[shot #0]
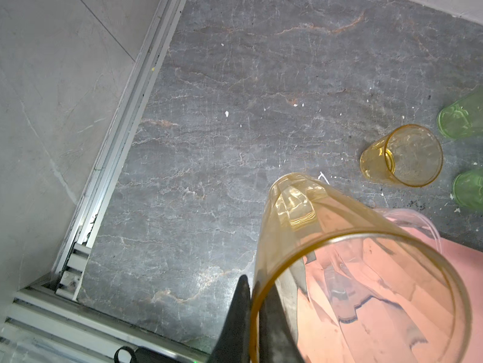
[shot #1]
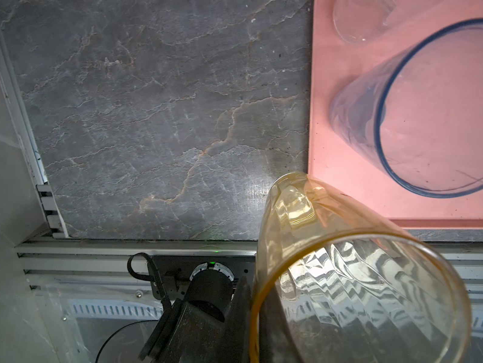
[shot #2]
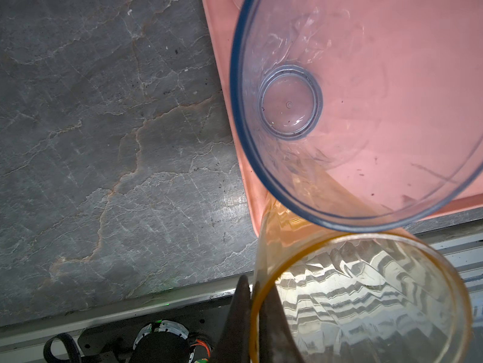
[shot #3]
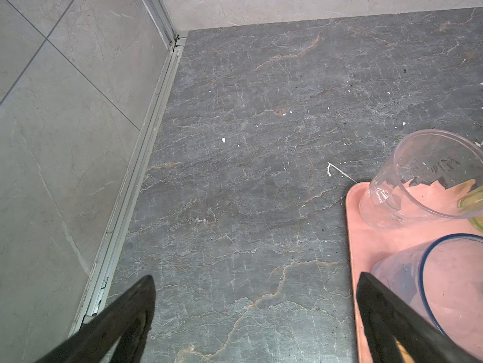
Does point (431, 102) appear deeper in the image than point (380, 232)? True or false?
true
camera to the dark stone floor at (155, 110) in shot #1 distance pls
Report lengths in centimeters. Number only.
26.1
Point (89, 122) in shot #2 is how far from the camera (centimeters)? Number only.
19.9
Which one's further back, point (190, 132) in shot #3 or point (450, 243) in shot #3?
point (190, 132) in shot #3
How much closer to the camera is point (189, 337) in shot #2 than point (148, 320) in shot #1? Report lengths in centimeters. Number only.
11.0
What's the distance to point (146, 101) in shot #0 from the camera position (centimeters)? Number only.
39.1
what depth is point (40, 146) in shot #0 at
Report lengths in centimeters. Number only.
33.2
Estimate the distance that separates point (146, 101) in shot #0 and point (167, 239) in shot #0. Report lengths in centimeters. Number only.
24.0
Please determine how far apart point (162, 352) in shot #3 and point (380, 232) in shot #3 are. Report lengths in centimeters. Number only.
34.6
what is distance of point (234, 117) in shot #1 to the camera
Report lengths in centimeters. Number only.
25.0
